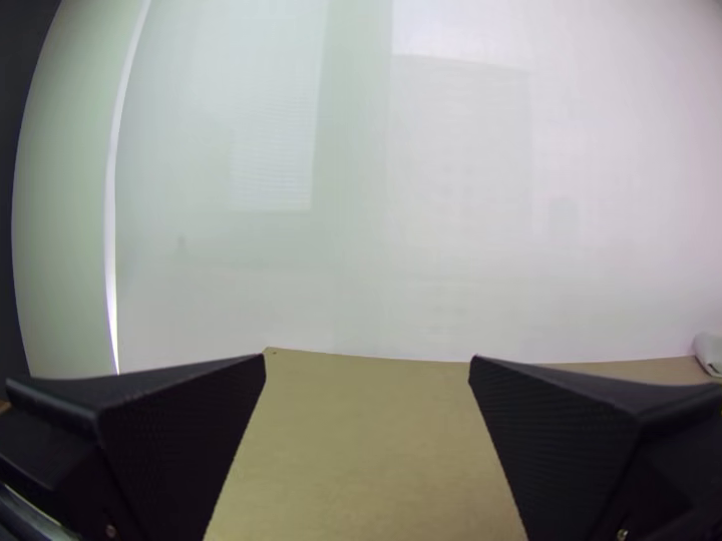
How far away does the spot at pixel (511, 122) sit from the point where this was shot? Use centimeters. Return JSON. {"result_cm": 52.2}
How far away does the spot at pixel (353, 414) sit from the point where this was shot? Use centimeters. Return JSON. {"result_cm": 38.6}
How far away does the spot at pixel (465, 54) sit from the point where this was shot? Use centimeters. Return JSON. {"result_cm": 51.5}
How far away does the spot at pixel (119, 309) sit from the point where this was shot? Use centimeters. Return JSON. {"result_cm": 62.8}
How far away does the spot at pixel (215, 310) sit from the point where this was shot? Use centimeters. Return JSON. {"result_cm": 60.1}
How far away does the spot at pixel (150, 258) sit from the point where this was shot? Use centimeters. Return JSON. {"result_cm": 60.6}
